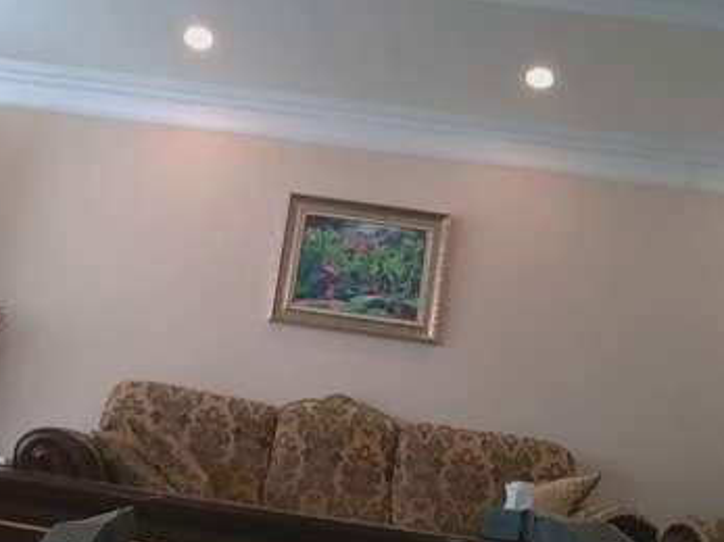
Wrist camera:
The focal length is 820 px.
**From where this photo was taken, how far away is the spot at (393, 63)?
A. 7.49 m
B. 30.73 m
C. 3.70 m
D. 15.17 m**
C. 3.70 m

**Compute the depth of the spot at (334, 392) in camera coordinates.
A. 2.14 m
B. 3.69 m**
B. 3.69 m

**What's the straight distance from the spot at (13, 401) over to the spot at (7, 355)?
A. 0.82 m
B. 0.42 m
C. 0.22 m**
C. 0.22 m

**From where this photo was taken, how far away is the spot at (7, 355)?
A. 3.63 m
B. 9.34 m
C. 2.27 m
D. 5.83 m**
A. 3.63 m

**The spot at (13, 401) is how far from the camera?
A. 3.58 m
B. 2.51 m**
A. 3.58 m

